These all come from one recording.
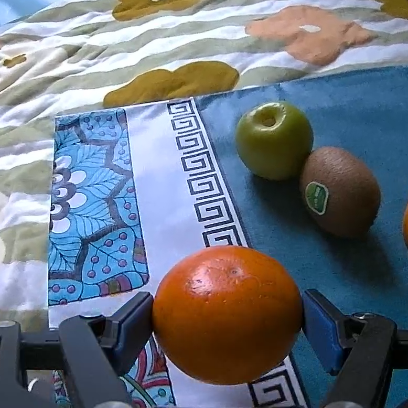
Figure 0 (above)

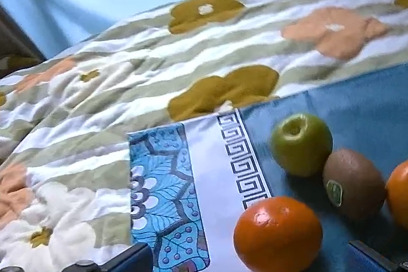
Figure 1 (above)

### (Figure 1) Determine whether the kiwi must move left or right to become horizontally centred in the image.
left

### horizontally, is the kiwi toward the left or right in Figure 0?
right

